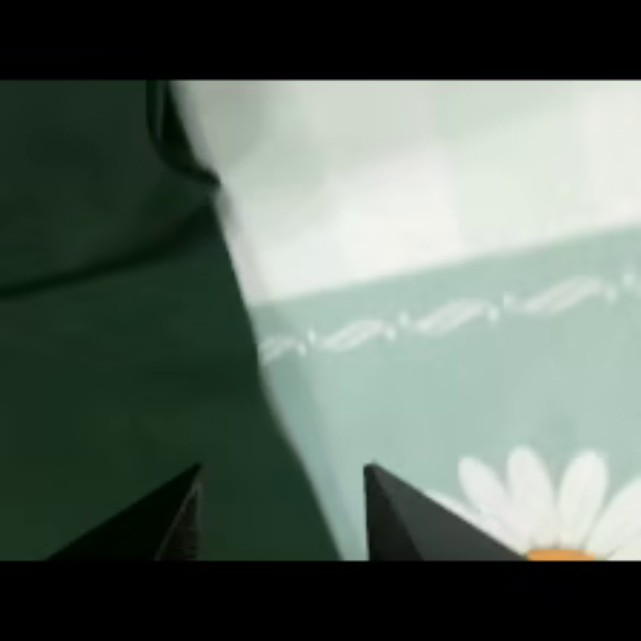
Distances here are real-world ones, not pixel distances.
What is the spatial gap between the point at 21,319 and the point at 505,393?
19.6 cm

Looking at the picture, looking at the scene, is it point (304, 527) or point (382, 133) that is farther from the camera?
point (304, 527)

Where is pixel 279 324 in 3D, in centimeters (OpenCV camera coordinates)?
(0.0, -1.2, 26.0)

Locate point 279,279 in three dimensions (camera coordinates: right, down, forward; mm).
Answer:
(0, -30, 253)

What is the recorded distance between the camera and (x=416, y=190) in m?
0.222

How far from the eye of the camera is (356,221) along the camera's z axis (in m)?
0.234

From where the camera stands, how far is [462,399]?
0.800 ft

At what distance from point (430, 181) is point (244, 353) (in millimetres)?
97

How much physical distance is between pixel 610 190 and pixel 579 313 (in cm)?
4.0

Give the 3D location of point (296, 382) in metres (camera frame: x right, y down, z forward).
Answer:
(0.007, 0.011, 0.268)

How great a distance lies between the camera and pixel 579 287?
215mm

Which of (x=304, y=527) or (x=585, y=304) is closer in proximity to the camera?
(x=585, y=304)

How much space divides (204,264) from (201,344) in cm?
3.3

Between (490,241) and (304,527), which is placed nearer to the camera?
(490,241)

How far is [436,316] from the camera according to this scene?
236 millimetres

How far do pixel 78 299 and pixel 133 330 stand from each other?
2.6 cm

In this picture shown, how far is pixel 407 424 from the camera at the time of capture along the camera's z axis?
257 mm

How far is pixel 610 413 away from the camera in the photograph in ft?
0.745

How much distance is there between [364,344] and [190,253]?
76mm

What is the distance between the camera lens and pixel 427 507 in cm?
15.9

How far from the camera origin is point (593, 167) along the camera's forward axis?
0.202 metres
